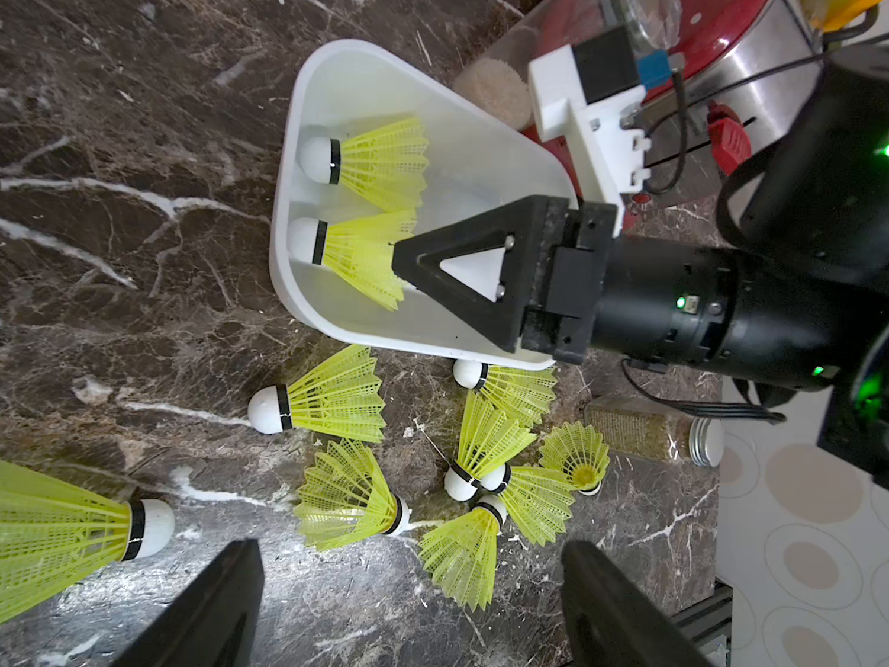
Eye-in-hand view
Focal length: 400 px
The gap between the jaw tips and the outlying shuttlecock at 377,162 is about 22.1 centimeters.
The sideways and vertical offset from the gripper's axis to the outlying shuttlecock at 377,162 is 2.0 centimeters to the left and 6.4 centimeters up.
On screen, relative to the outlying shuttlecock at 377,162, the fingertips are lower.
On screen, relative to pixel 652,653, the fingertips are higher.
